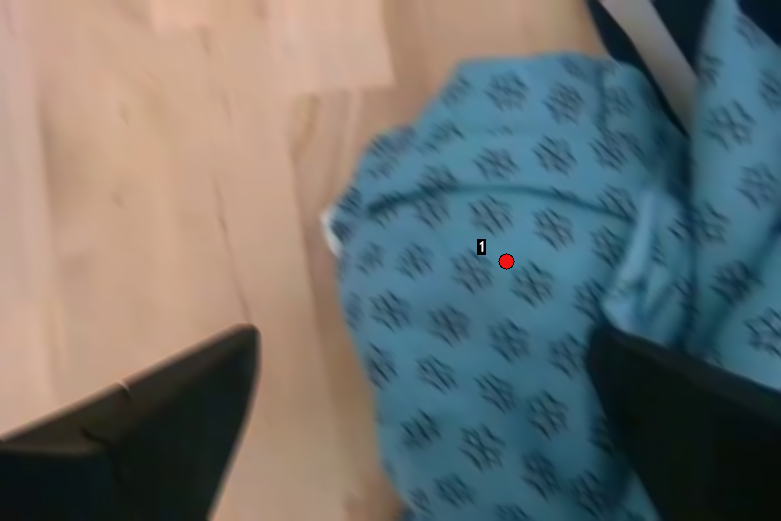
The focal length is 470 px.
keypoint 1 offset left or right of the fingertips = Right: 0.7 inches.
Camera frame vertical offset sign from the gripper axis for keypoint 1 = Up.
